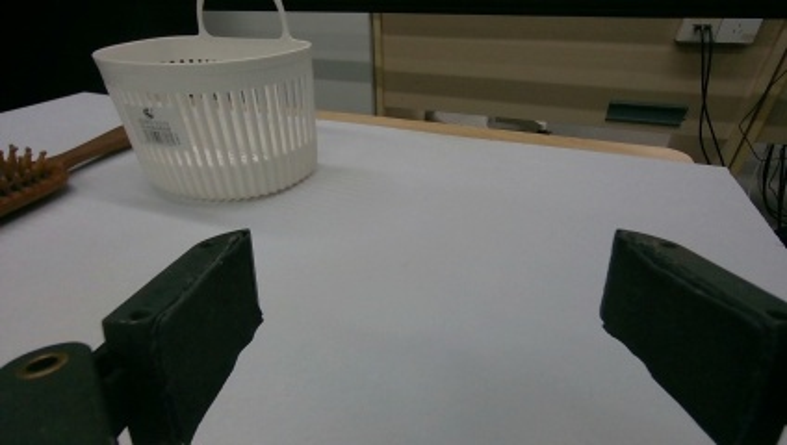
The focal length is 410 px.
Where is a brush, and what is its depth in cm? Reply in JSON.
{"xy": [34, 173], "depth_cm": 29.8}
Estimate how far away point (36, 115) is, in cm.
50.6
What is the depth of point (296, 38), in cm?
148.9
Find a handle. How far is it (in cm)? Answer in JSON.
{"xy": [110, 143], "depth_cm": 38.1}
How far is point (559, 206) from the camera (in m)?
0.291
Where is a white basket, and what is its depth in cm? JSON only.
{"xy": [212, 95], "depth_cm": 25.8}
